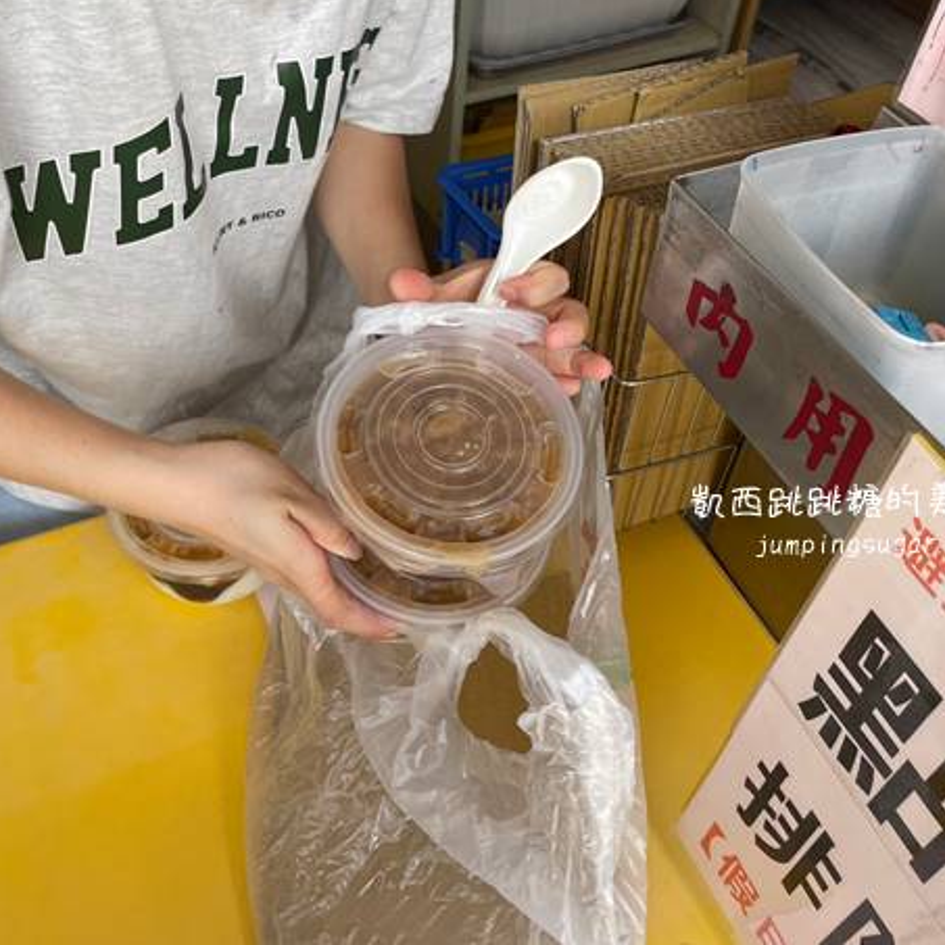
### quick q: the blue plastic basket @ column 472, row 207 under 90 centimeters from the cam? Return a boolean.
False

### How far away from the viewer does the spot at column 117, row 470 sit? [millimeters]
703 millimeters.

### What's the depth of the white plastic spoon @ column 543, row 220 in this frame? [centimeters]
70.3 centimeters.

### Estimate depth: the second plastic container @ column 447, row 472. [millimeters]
662 millimeters.

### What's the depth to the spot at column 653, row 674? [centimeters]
77.2 centimeters.

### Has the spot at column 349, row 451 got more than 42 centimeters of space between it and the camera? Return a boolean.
True

